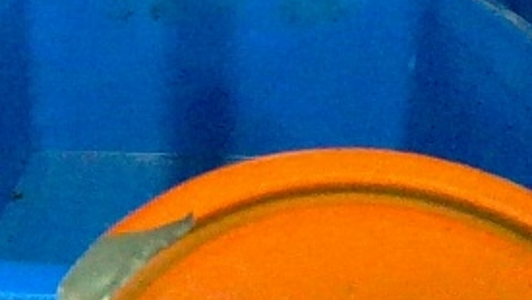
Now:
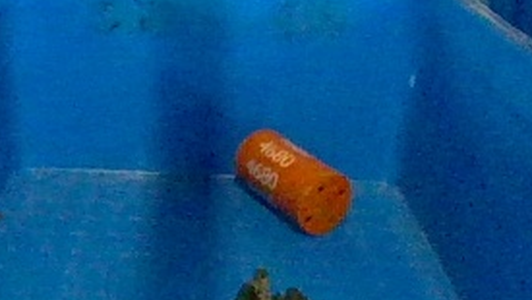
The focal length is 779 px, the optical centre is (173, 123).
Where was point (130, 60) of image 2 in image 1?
[144, 47]
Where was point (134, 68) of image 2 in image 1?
[147, 54]
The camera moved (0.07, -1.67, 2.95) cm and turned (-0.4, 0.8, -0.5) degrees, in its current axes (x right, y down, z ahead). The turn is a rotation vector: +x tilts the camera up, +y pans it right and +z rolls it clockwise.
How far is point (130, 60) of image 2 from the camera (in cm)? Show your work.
In image 1: (144, 47)
Lens distortion: small
Corrected for the turn = (144, 47) rotated by (0.4, -0.8, 0.5) degrees = (134, 41)
Disparity in y = 41 - 60 = -19 px
Pixels from centre = 41 - 123 = -82 px
Depth = (focal length * move down - pixels from centre * move ahead) / disparity = (779 * (-1.67) - (-82) * 2.95) / (-19) = (-1300.93 - (-241.9)) / (-19) = -1059.03 / (-19) = 55.7 cm
